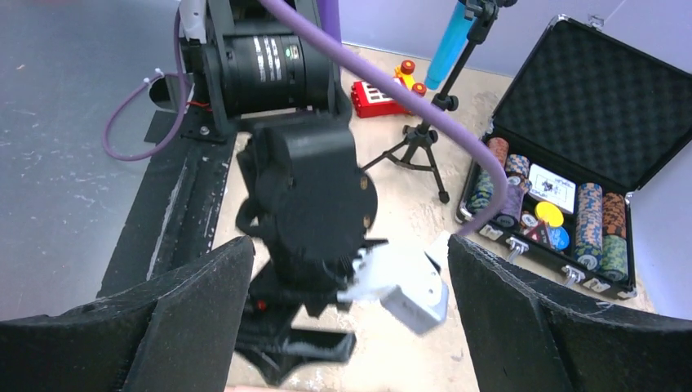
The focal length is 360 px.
What's the camera depth reading for the surface at [205, 273]? Answer: 105 millimetres
Which of these is closer to the viewer: the surface at [317, 323] or the surface at [389, 192]? Answer: the surface at [317, 323]
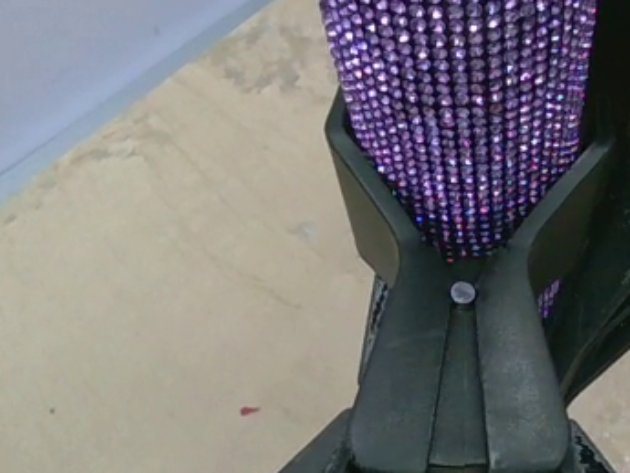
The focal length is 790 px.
What's the camera depth reading for the surface at [598, 282]? Answer: 167 millimetres
Which of these is closer to the viewer: the surface at [19, 450] or the surface at [134, 63]? Answer: the surface at [19, 450]
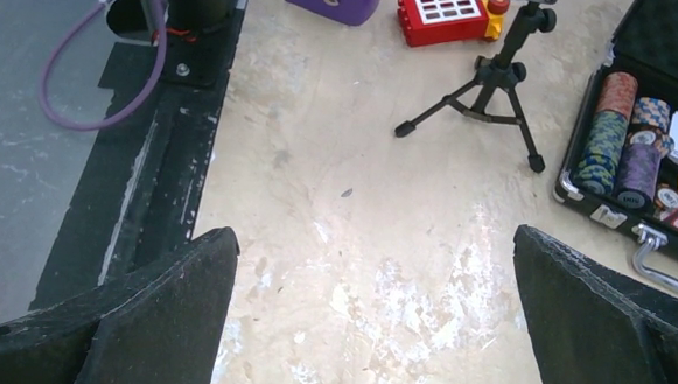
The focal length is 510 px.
What's the camera depth reading for the surface at [218, 79]? Answer: 568 millimetres
Which of these is closer to the viewer: the surface at [271, 299] or the surface at [473, 32]? Answer: the surface at [271, 299]
